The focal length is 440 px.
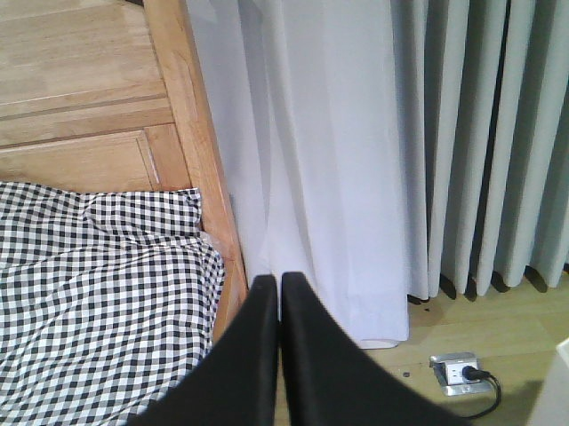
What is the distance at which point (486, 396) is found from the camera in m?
1.083

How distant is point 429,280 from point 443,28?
70.5 cm

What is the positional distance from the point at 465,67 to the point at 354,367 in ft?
3.699

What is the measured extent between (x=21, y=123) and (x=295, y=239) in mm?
623

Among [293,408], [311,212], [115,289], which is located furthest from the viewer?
[311,212]

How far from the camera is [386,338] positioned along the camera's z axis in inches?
46.69

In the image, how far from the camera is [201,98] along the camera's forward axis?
85.4 cm

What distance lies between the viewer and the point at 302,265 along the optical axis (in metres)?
1.073

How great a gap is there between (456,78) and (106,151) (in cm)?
78.3

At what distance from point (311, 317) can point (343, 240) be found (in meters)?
0.990

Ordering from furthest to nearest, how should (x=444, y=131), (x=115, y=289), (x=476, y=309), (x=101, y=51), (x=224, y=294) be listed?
(x=476, y=309) → (x=444, y=131) → (x=224, y=294) → (x=101, y=51) → (x=115, y=289)

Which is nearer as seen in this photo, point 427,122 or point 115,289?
point 115,289

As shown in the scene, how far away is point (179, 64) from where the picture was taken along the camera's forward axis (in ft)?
2.663

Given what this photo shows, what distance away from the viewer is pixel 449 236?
4.194 ft

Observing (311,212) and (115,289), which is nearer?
(115,289)

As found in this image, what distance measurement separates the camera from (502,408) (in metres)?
1.054

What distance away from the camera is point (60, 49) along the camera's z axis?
80.5cm

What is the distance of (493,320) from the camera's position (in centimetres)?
127.6

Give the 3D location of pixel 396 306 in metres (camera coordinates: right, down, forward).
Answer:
(0.308, 0.288, 1.139)

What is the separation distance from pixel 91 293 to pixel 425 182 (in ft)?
2.687

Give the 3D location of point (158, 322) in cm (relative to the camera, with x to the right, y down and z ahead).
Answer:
(-18.5, 20.3, 70.4)

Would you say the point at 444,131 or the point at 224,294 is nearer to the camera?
the point at 224,294

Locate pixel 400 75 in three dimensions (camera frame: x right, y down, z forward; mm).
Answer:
(283, -269, 1009)
